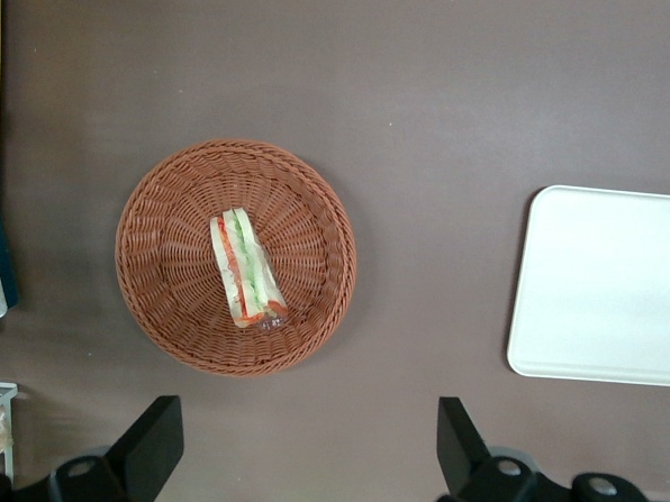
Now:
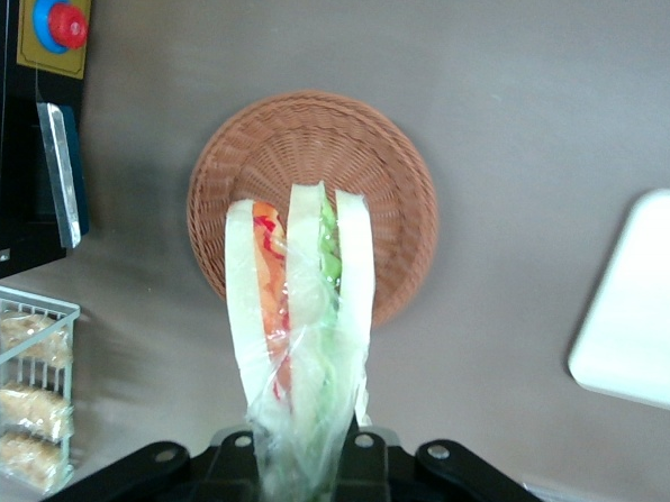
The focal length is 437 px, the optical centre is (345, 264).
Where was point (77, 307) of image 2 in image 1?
[13, 385]
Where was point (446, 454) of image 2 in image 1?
on the gripper
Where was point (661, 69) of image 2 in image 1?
[524, 83]
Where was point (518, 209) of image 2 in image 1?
[431, 221]
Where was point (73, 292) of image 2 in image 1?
[9, 371]
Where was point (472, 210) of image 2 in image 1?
[389, 228]
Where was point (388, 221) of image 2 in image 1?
[314, 250]
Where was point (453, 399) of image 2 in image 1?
[408, 413]
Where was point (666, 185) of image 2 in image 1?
[555, 182]
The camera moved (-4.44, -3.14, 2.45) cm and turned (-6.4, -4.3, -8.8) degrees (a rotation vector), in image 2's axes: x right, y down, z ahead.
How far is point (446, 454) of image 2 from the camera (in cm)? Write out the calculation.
Match in image 1: it moves with the camera, so can't triangulate
Depth by eye ≈ 10.7 cm
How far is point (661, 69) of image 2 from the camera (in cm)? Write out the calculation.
Match in image 1: (524, 83)
Lens distortion: small
Corrected for the turn = (524, 83) rotated by (6.4, 4.3, 8.8) degrees = (607, 50)
Shift in x = 607 - 661 = -54 px
Pixels from centre = 607 - 345 = 262 px
Depth = (focal length * move right - pixels from centre * move ahead) / shift = (437 * (-4.44) - 262 * 2.45) / (-54) = (-1940.28 - 641.9) / (-54) = -2582.18 / (-54) = 47.8 cm
